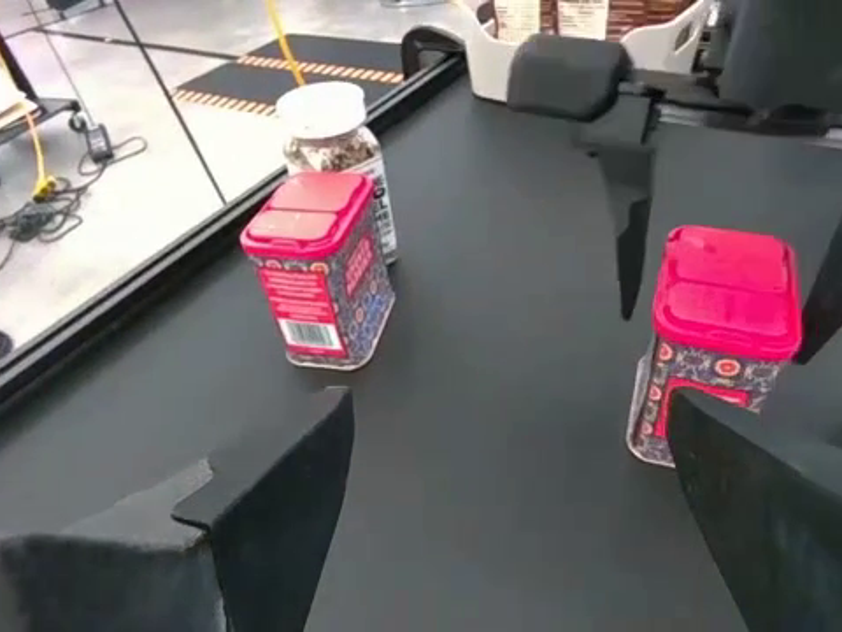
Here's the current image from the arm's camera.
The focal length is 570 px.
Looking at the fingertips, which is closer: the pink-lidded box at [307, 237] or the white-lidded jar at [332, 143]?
the pink-lidded box

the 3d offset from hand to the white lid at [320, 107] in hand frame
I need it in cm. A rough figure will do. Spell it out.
left: eight centimetres / up: six centimetres / forward: twenty-two centimetres

